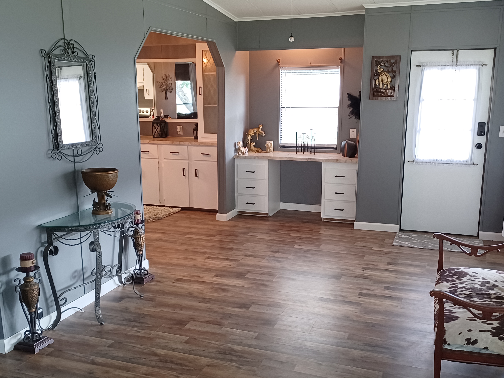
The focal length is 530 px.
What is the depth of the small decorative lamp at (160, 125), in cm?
723.7
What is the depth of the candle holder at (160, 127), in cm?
723.7
